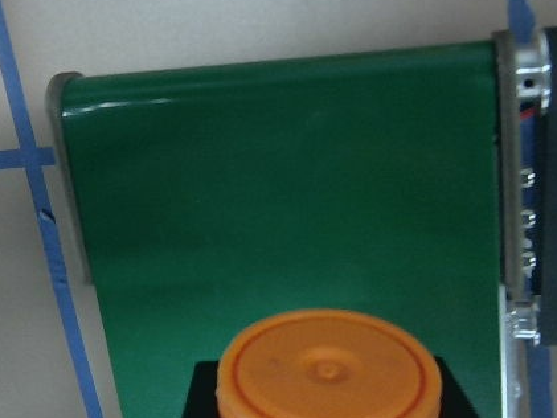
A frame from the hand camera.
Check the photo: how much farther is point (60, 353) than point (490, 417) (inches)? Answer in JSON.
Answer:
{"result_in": 5.2}
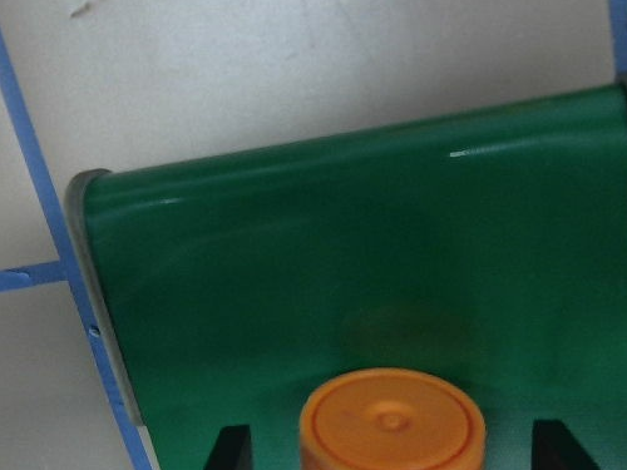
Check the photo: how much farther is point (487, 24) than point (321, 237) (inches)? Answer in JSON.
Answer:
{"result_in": 1.5}
